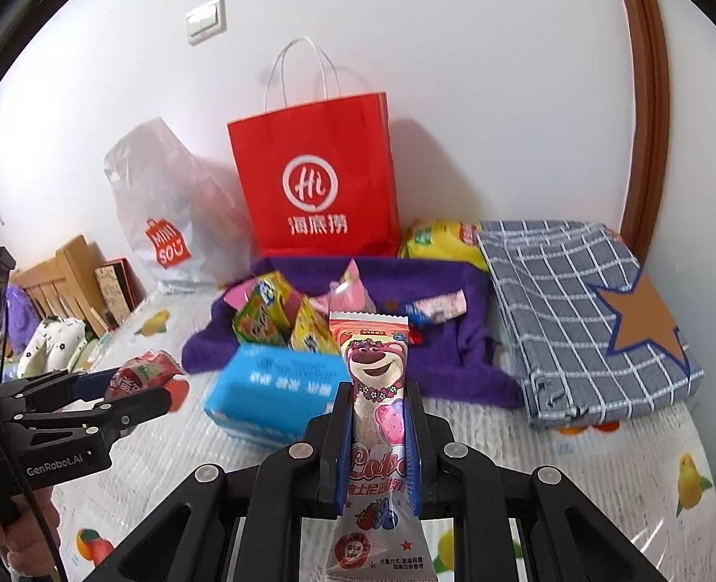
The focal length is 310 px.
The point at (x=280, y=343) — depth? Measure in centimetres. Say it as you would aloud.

Thirty-five centimetres

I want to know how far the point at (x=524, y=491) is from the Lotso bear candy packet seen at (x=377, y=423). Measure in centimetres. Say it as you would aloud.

Six centimetres

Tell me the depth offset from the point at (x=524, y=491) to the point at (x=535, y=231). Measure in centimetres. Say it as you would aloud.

Thirty-six centimetres

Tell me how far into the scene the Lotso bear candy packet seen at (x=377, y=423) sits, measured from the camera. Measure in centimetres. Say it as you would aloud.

Ten centimetres

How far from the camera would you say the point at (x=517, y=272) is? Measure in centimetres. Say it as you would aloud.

Thirty-five centimetres

